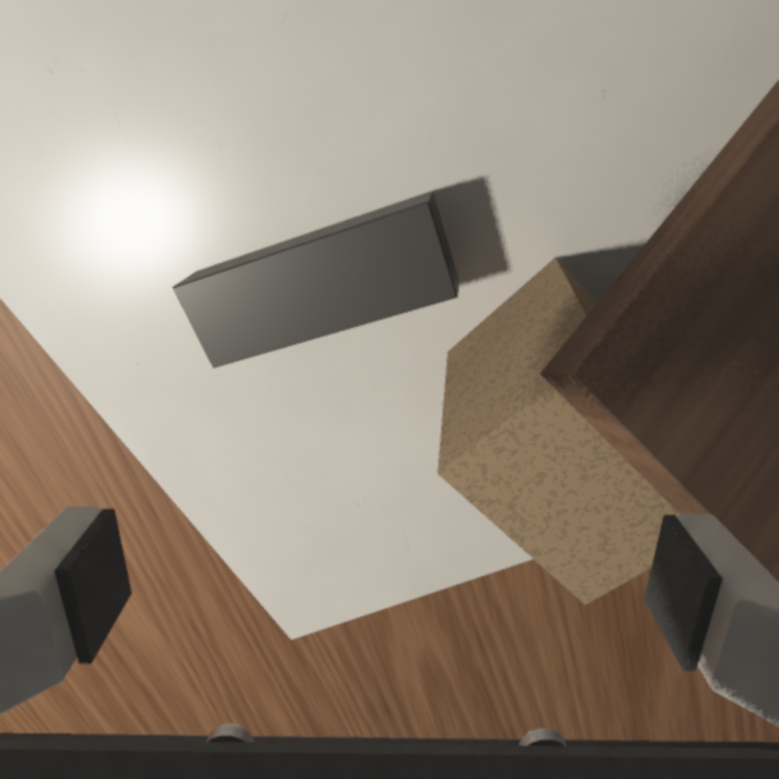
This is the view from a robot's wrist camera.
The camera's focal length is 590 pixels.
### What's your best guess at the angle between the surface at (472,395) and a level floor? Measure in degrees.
~90°.

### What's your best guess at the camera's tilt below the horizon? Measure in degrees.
~62°.

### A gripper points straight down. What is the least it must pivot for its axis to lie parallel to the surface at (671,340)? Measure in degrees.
~58°.

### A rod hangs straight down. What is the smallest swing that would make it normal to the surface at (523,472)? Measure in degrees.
~0°.

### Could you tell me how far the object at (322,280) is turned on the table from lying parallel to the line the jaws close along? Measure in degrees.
~20°.

